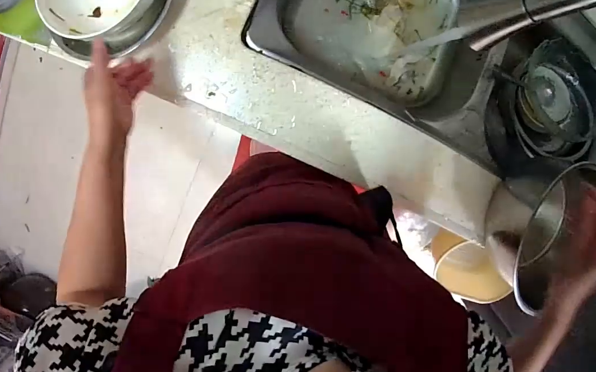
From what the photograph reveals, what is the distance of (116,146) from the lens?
1.152 feet

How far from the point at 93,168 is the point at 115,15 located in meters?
0.259

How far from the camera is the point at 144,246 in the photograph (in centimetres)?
152.3

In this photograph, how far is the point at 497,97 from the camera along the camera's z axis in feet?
1.839

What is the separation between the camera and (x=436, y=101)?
64.6 centimetres

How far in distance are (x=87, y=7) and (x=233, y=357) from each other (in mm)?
517

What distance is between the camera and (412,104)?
62.8cm

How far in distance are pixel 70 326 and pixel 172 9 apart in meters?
0.431

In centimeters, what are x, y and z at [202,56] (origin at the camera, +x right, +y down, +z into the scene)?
(-13.1, -18.2, 45.5)

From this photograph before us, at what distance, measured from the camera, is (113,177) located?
13.70 inches

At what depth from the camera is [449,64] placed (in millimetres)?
637

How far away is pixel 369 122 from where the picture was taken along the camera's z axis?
485 millimetres

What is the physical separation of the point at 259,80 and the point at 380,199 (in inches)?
8.92

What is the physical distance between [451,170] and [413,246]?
706 millimetres

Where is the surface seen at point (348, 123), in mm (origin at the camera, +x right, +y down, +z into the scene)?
(72, -87, 486)

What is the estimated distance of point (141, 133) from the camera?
1250mm

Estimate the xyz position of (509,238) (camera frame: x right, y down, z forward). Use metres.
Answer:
(0.314, 0.079, 0.445)
